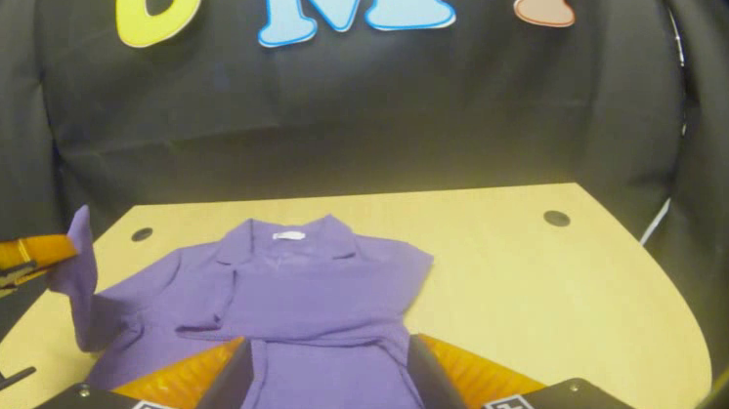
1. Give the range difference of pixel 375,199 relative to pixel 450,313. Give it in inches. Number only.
10.7
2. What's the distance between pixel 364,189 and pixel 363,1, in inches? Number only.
16.6
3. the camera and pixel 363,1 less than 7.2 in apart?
No.
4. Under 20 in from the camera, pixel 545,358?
Yes.
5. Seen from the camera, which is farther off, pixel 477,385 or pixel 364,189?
pixel 364,189
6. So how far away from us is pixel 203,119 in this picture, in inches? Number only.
23.1
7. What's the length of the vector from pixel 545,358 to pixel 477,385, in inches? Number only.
10.0
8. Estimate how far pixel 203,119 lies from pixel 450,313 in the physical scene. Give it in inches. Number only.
24.4
